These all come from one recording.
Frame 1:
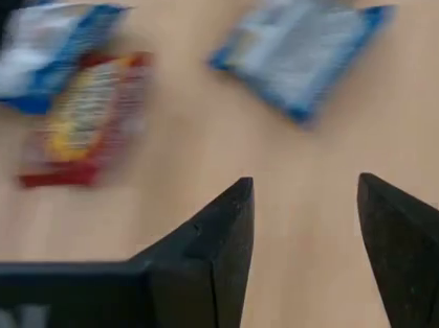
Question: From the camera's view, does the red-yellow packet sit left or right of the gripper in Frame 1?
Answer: left

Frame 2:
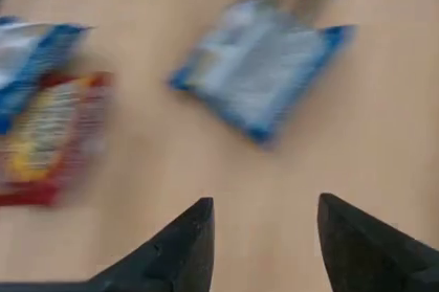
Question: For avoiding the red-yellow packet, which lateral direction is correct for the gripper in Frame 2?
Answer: right

